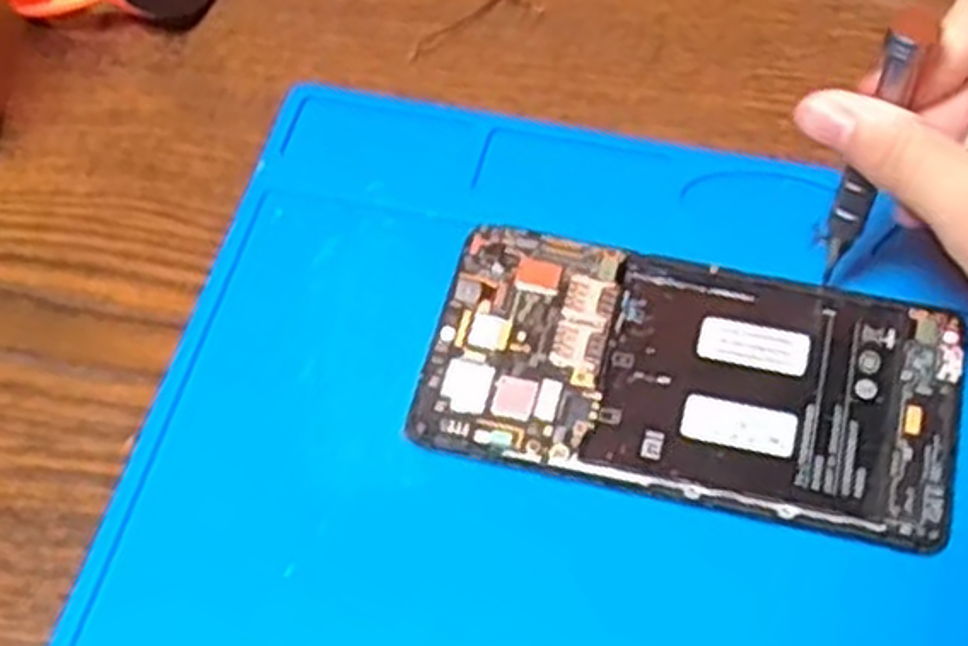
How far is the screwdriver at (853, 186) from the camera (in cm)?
29.9
